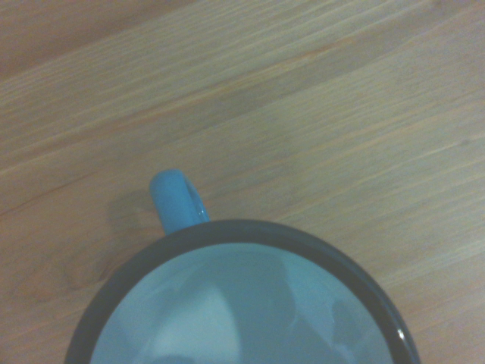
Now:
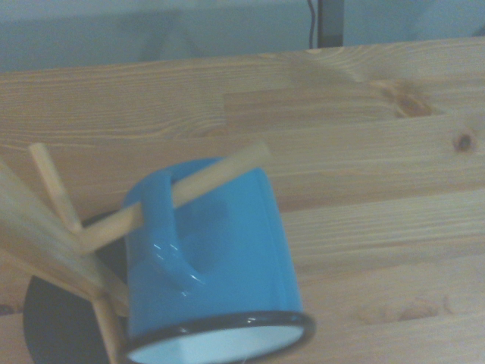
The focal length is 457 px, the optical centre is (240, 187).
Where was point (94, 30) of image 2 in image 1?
out of view
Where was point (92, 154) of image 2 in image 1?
out of view
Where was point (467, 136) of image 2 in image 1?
out of view
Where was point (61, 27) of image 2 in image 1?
out of view
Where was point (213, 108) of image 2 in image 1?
out of view
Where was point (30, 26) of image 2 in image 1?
out of view
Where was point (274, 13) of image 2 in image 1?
out of view
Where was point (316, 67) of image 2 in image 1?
out of view
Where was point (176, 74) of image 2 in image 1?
out of view
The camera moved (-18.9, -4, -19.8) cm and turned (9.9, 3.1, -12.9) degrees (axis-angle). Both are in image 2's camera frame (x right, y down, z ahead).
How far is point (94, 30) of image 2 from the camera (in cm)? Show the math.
Same point in image 1: out of view, so can't triangulate
Estimated depth ≈ 81.1 cm
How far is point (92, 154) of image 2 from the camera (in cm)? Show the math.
Same point in image 1: out of view, so can't triangulate
Estimated depth ≈ 42.2 cm
